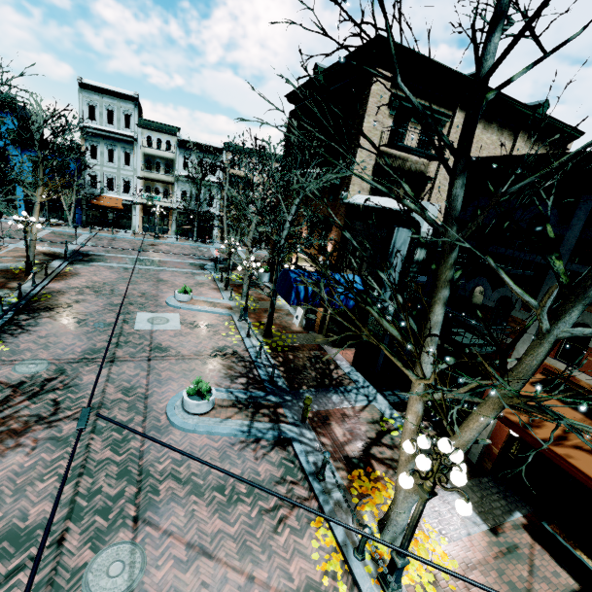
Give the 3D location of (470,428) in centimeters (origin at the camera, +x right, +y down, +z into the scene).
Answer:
(325, 246, 573)

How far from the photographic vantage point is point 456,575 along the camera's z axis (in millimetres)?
1978

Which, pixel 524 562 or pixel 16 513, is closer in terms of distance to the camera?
pixel 16 513

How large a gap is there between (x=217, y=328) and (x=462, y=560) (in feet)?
43.2

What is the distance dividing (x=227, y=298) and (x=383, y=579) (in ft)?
54.9

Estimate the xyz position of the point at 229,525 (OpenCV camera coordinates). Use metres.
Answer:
(-1.50, 5.20, 6.97)

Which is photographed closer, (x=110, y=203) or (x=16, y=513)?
(x=16, y=513)

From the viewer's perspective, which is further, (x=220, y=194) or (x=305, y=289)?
(x=220, y=194)

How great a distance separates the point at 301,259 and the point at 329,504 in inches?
597

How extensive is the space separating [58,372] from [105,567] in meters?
7.32

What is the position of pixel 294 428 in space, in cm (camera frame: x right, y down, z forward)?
(-6, 434, 1012)

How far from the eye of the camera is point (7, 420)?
8.61 metres

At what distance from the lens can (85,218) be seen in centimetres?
3517

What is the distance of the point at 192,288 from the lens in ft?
71.8

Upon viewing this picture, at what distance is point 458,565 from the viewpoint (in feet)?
22.5

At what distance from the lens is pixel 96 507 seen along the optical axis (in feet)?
22.4

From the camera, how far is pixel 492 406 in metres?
5.44

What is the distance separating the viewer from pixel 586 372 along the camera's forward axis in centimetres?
771

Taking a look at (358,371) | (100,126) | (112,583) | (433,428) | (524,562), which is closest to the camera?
(112,583)

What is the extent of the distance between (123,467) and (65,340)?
7.57m

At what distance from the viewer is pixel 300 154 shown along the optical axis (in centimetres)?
1339

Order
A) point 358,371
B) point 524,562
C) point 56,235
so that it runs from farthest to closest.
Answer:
1. point 56,235
2. point 358,371
3. point 524,562

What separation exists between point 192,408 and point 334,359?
755 centimetres
